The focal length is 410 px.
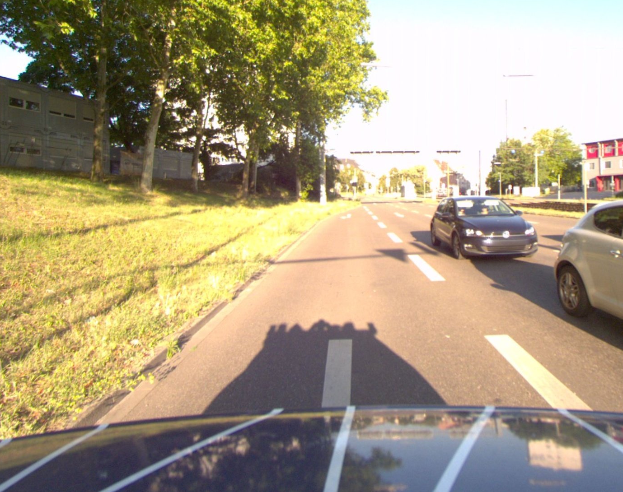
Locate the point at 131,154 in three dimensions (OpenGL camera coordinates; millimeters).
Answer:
(-14188, 7485, -34048)

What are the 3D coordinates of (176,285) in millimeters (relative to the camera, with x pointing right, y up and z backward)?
(-2443, -685, -8082)

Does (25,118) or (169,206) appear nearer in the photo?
(169,206)

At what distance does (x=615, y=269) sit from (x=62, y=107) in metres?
34.3

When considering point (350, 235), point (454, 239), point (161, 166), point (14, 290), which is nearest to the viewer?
point (14, 290)

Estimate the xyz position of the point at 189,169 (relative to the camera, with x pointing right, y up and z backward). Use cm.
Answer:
(-1184, 778, -4189)

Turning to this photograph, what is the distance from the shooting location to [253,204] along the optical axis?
96.4ft

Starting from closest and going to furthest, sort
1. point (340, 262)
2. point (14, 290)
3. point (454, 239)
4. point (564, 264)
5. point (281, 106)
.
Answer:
point (564, 264) → point (14, 290) → point (454, 239) → point (340, 262) → point (281, 106)

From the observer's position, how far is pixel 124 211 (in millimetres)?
15185

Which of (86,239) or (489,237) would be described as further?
(86,239)

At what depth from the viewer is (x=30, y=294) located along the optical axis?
6.40m

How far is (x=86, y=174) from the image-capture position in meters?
29.4

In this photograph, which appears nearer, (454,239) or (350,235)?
(454,239)

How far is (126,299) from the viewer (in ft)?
22.0

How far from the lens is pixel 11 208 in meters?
11.4

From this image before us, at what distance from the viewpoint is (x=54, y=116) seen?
29.2m

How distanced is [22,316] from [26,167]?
83.5 ft

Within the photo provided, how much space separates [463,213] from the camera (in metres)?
10.4

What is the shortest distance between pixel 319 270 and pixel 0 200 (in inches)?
353

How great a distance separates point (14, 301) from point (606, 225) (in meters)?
7.57

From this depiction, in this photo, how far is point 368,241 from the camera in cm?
1431

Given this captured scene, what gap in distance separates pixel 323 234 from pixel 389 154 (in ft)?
85.2

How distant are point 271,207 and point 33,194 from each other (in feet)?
60.5
